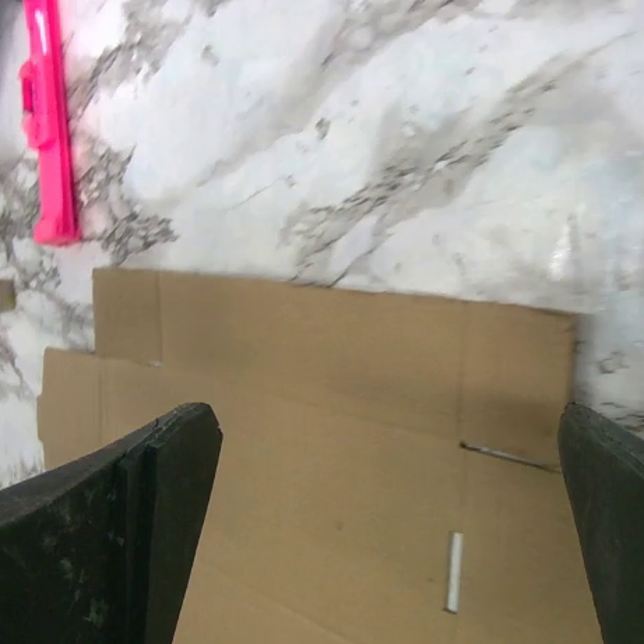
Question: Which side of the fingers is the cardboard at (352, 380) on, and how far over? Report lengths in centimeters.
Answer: left 1.5 cm

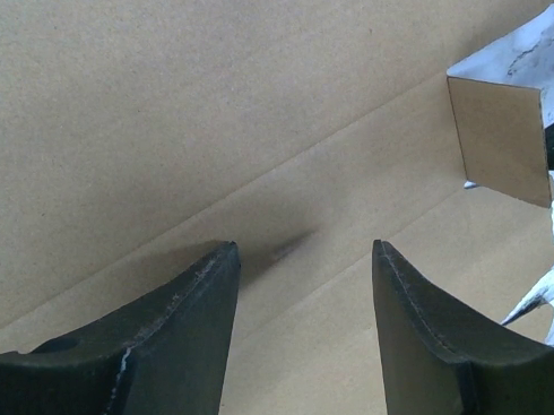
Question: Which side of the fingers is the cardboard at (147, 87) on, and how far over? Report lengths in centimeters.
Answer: left 3.8 cm

